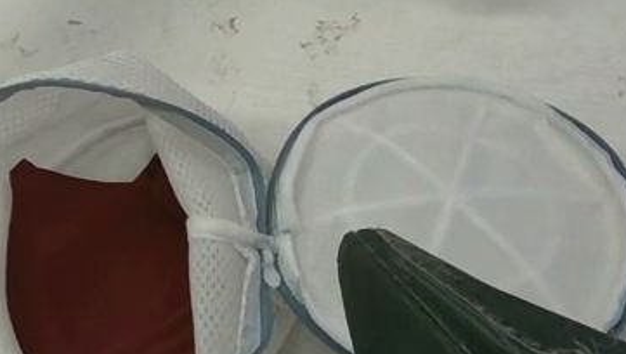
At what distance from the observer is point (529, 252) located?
340 millimetres

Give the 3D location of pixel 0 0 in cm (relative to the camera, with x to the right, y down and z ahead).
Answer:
(-24.8, -14.1, 56.2)

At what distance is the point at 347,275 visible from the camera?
152mm

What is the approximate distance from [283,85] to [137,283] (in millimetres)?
159

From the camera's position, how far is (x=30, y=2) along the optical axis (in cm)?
55.1

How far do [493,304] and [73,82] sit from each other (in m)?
0.24

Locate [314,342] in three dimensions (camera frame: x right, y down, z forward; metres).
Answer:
(-0.001, 0.078, 0.369)

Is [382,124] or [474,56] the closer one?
[382,124]

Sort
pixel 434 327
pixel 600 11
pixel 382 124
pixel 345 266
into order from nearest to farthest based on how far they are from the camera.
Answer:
pixel 434 327, pixel 345 266, pixel 382 124, pixel 600 11

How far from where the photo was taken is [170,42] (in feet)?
1.61

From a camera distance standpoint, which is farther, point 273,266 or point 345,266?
point 273,266

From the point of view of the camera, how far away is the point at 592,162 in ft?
1.25

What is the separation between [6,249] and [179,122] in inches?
3.94

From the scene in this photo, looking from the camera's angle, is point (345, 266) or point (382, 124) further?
point (382, 124)

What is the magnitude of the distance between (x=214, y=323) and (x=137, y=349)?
43mm

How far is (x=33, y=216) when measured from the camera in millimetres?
351

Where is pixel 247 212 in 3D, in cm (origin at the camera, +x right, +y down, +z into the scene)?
(-3.0, 1.5, 33.2)

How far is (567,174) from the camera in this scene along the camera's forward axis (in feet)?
1.25

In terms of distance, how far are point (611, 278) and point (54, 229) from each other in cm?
24.6

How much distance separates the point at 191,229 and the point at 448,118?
0.467ft

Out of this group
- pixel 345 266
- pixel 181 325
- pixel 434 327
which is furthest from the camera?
pixel 181 325

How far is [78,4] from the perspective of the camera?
1.753 feet

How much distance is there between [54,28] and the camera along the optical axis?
0.53 meters
